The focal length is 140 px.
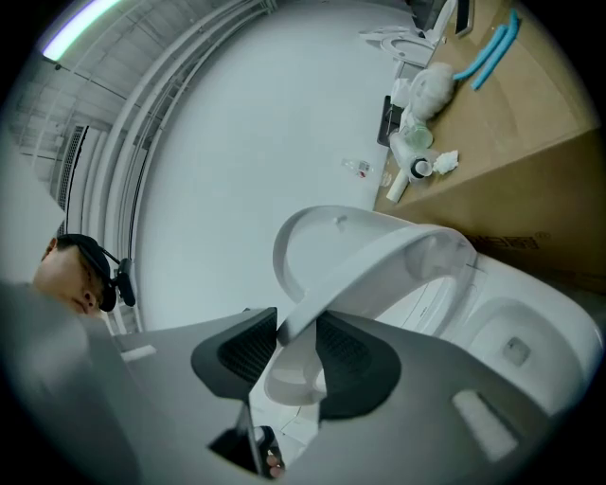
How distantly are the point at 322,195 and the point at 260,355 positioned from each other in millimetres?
644

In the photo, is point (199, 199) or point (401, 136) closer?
point (401, 136)

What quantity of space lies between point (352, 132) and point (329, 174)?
261mm

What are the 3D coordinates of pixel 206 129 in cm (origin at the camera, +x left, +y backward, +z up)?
(67.6, -74.9, 79.0)

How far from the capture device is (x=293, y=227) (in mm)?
464

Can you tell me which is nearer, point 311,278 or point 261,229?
point 311,278

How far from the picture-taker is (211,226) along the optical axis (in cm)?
76.9

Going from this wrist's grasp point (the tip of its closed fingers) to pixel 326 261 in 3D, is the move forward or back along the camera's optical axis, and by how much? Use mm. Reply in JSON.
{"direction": "forward", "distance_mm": 329}

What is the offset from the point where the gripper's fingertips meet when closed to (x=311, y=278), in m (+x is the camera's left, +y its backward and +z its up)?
(-0.039, -0.349, -0.069)

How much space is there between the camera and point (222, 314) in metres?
0.807

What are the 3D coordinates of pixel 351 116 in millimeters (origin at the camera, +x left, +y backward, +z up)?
(-253, -576, 633)

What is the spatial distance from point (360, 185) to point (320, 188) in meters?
0.184

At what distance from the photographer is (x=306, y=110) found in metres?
0.617

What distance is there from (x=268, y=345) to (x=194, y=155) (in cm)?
120.6

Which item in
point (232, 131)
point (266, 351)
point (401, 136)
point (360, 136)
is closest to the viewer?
point (266, 351)

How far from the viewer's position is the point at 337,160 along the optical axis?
61.3 cm

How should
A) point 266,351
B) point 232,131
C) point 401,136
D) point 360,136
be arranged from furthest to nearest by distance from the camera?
1. point 232,131
2. point 360,136
3. point 401,136
4. point 266,351

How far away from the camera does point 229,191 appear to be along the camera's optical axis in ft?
2.399

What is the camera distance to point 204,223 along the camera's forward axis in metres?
0.779

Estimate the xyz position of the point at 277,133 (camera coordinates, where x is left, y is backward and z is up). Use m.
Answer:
(0.130, -0.656, 0.576)

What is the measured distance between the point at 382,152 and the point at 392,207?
0.365 metres

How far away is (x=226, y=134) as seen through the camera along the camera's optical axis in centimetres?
71.7

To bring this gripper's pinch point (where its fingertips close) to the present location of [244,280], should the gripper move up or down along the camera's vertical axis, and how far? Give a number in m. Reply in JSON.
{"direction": "down", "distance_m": 0.172}

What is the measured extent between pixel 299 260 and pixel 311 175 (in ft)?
1.360

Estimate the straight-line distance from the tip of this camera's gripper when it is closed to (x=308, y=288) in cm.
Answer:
37.2

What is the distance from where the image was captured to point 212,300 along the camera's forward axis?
0.811 meters

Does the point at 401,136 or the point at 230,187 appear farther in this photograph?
the point at 230,187
